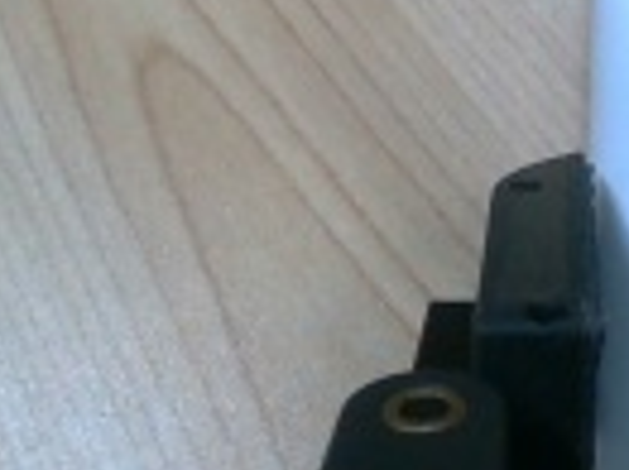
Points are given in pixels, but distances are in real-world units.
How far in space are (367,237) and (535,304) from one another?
0.043m

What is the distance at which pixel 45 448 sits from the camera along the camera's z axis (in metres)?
0.116

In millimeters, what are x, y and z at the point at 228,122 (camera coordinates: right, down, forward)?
(-9, -13, 127)

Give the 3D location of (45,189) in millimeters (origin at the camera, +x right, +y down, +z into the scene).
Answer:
(-30, -5, 128)

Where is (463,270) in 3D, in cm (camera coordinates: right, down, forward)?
(1.7, 0.4, 11.4)

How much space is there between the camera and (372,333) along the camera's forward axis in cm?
11.3

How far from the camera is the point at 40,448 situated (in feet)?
0.380

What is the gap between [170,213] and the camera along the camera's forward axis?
12.4 cm

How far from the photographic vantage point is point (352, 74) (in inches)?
4.98

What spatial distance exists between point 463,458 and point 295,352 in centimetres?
4.9

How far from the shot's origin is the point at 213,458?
0.366 ft

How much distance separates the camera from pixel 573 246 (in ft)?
0.269

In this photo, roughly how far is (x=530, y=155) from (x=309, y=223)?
0.085ft

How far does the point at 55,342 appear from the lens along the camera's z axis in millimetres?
120

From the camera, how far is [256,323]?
0.382ft
